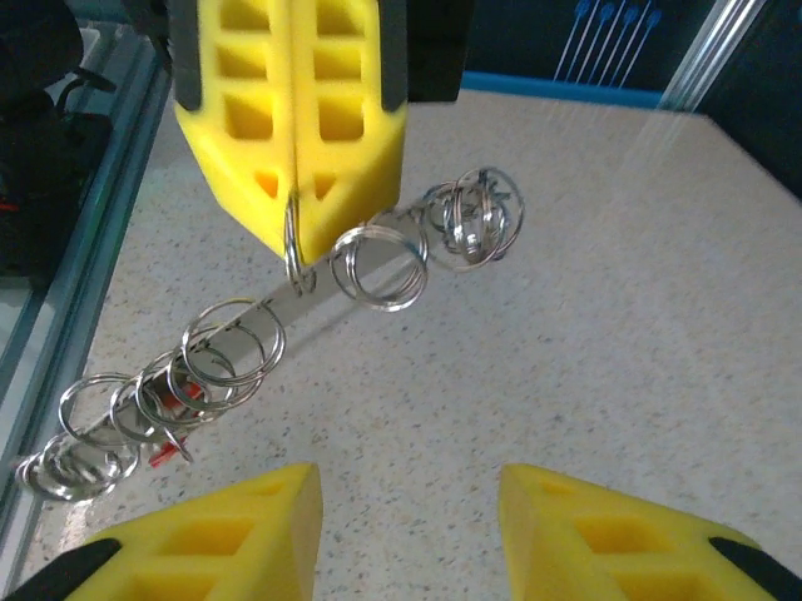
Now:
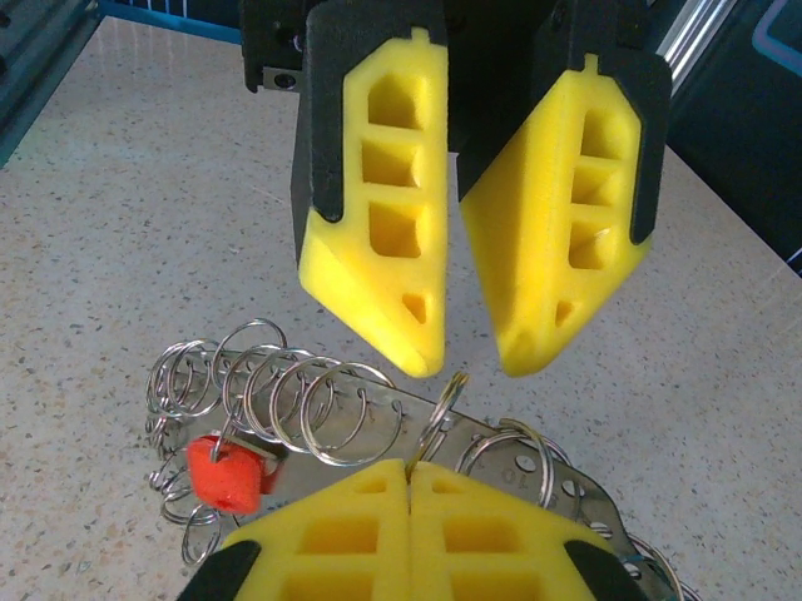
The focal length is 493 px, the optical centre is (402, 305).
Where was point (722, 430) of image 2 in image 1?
[771, 415]
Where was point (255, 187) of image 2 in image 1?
hidden
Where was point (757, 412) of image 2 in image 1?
out of view
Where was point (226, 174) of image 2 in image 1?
hidden
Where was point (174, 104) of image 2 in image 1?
hidden
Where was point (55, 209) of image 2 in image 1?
[176, 255]
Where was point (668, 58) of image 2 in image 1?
[709, 39]
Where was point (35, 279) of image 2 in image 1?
[174, 318]
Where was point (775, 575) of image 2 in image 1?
out of view
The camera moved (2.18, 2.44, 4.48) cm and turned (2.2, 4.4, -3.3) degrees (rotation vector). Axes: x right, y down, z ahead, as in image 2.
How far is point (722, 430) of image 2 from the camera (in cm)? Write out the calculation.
Match in image 1: (771, 415)
Lens distortion: small
Corrected for the turn = (771, 415) rotated by (-2.2, -4.4, 3.3) degrees = (711, 448)
Disparity in y = 448 - 430 = 18 px
Pixels from centre = 448 - 305 = 143 px
Depth = (focal length * move down - pixels from centre * move ahead) / disparity = (493 * 2.44 - 143 * 4.48) / 18 = (1202.92 - 640.64) / 18 = 562.28 / 18 = 31.2 cm
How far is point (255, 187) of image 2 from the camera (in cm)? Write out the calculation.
Match in image 1: hidden, so can't triangulate
Depth ≈ 35.8 cm
